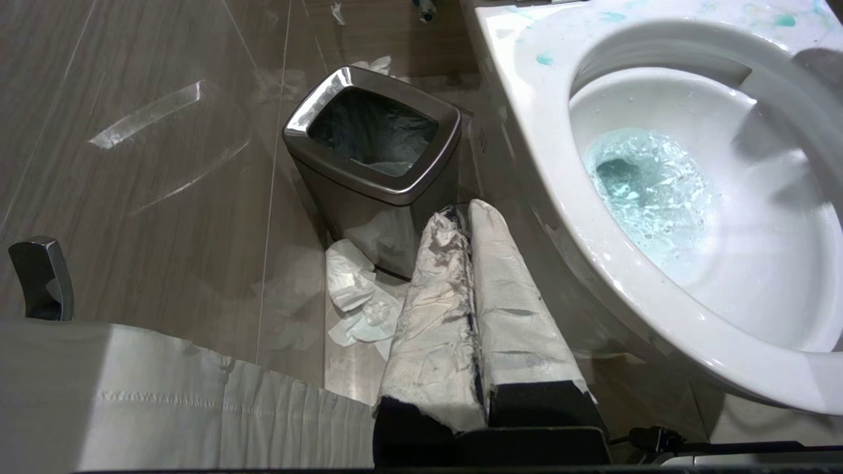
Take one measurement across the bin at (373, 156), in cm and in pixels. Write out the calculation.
True span ≈ 28.9 cm
Endpoints: (330, 232), (414, 87)
Span in the image = √((414 − 330)² + (232 − 87)²) = 168 px
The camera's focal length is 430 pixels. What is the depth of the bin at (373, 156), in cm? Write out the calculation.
Depth = focal length × true span / span in the image = 430 × 28.9 / 168 = 74.0 cm
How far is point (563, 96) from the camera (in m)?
0.460
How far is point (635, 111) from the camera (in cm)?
57.8
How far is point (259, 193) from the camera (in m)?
0.521
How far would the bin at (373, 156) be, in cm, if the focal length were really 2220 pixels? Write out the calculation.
Depth = focal length × true span / span in the image = 2220 × 28.9 / 168 = 381.9 cm
